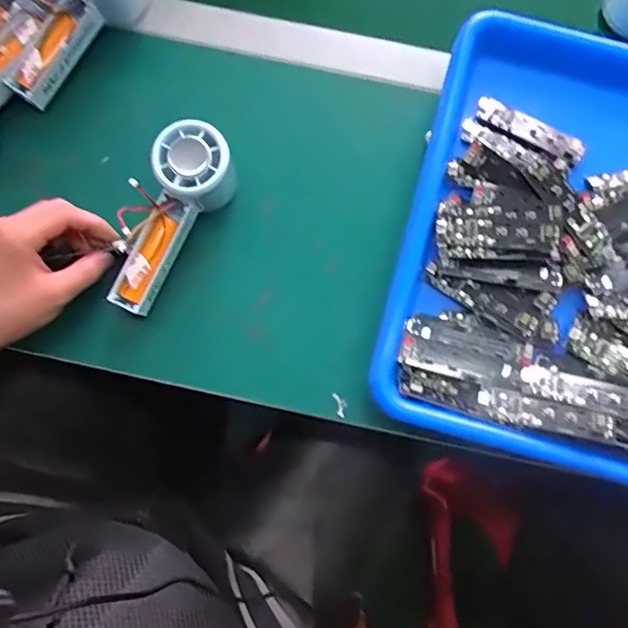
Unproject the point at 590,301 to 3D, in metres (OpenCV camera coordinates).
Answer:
(0.205, -0.009, 0.414)

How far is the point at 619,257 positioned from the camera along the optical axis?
0.423m

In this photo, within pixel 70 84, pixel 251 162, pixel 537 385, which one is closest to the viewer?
pixel 537 385

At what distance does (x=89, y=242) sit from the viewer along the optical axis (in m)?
0.440

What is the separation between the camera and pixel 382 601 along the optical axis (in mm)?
1227

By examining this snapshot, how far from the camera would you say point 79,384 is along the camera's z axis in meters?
0.544

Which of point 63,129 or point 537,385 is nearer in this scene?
point 537,385

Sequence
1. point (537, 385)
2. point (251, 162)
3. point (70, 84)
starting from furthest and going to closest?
point (251, 162), point (70, 84), point (537, 385)

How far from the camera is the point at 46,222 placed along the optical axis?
0.408 metres

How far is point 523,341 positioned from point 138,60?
1.239 ft

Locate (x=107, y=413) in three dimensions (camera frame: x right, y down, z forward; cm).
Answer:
(-20.6, 9.9, 55.4)

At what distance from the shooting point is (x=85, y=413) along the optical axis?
54.5 cm

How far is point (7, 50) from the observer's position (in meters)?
0.444

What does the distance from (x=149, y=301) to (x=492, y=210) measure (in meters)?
0.272

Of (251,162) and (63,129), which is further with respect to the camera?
(251,162)

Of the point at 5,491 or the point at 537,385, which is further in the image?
the point at 5,491

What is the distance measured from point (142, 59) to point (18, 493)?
377mm

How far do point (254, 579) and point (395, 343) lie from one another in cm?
23.5

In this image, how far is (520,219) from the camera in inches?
16.61

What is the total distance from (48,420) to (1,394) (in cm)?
4.8

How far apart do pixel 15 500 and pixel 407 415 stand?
13.35 inches

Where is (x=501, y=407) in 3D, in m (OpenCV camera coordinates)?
(0.134, 0.066, 0.397)

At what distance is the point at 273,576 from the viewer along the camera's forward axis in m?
0.472
